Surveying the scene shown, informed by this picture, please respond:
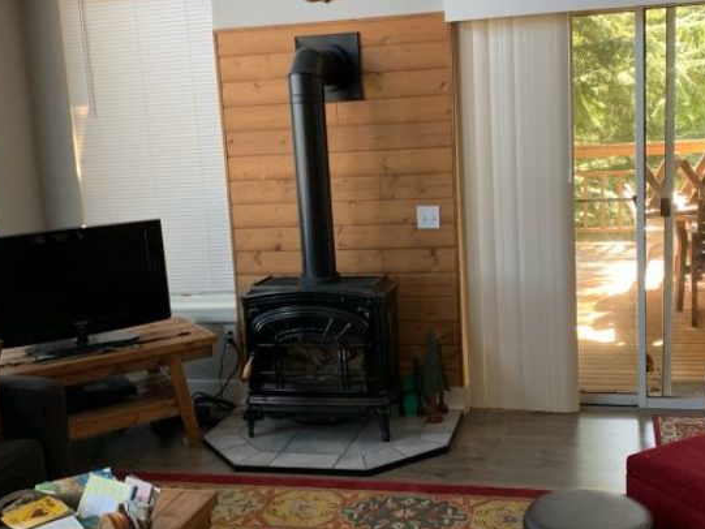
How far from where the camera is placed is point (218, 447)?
4014mm

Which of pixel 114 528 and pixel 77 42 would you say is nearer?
pixel 114 528

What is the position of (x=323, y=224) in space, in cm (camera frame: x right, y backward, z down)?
(-13, -395, -19)

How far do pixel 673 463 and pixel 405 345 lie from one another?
192cm

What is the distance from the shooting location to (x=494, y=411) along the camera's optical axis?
14.2 feet

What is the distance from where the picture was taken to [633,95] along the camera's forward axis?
3.97m

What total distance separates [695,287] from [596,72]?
1.22m

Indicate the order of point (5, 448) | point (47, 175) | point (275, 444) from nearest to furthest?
1. point (5, 448)
2. point (275, 444)
3. point (47, 175)

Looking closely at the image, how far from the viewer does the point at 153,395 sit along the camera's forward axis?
163 inches

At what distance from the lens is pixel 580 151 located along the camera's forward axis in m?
4.09

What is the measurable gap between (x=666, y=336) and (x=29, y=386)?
9.75ft

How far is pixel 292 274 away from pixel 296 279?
1.02ft

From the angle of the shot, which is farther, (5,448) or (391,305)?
(391,305)

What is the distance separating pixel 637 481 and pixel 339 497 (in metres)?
1.27

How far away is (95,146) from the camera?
4.72m

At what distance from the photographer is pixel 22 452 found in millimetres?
3087

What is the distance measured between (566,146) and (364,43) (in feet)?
3.59

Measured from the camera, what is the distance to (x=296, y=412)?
3991 millimetres

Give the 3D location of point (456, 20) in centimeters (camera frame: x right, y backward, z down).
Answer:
(49, -391, -114)

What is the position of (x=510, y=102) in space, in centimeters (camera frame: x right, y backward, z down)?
(76, -402, -78)

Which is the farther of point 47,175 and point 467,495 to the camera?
point 47,175

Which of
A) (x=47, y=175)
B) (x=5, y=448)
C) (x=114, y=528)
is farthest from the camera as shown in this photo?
(x=47, y=175)

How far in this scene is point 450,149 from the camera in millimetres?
4067
